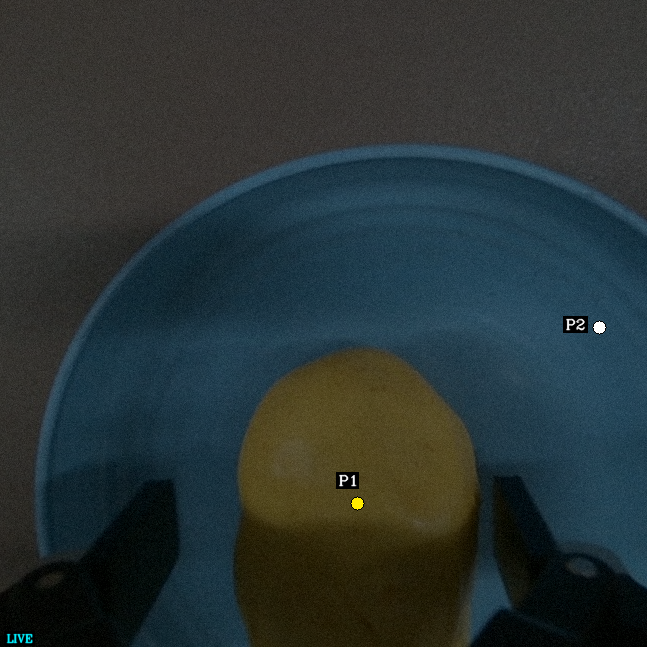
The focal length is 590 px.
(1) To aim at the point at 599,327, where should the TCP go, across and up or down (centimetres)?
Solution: right: 7.0 / up: 4.9
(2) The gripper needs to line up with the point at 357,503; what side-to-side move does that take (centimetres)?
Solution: right: 0.7
